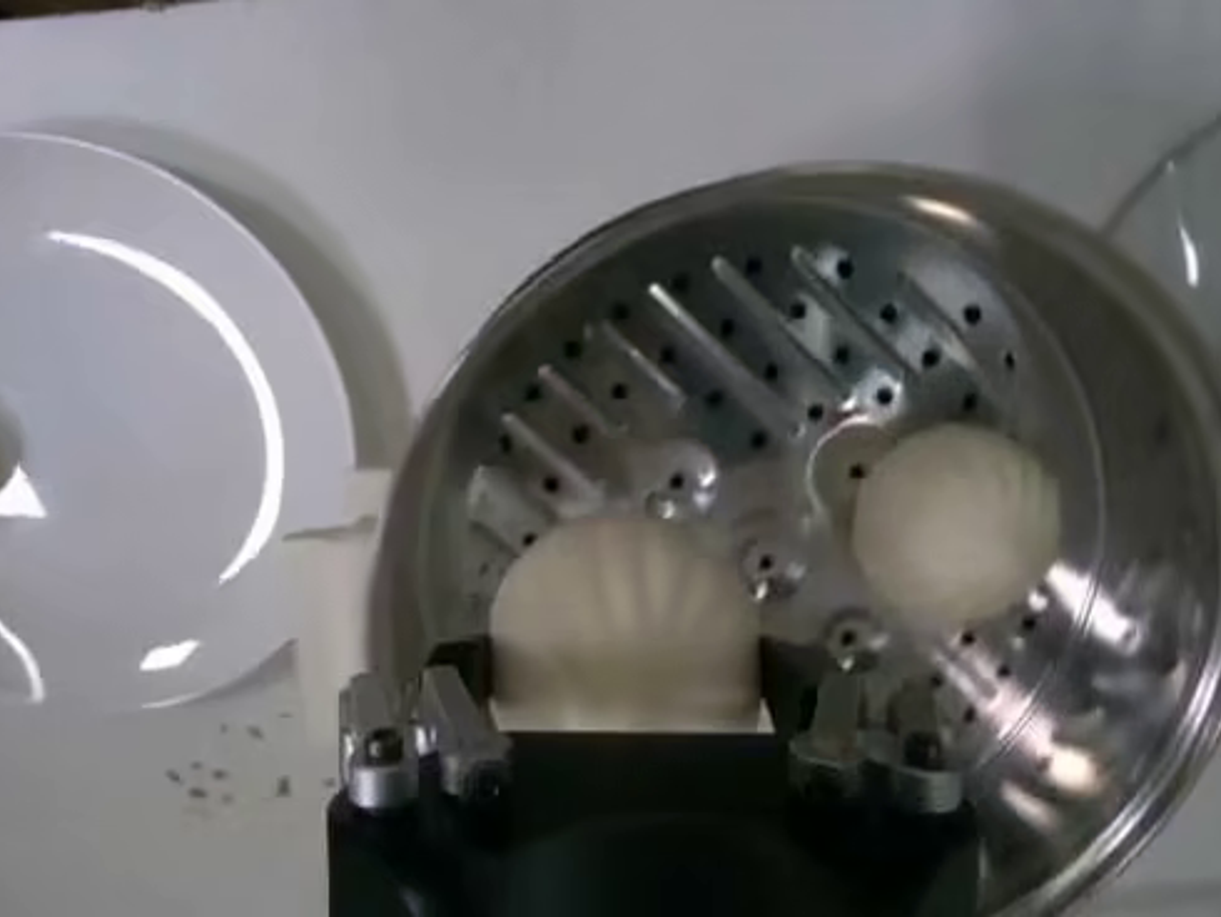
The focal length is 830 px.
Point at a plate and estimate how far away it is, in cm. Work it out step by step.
Position in the image: (21, 275)
Opposite edges: (67, 140), (67, 701)
Apparent size = 701 - 140 = 561 px
Real size ≈ 32.2 cm
Depth = focal length * real size / apparent size = 830 * 32.2 / 561 = 47.6 cm
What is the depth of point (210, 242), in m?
0.424
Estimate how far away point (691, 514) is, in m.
0.337
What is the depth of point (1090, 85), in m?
0.442
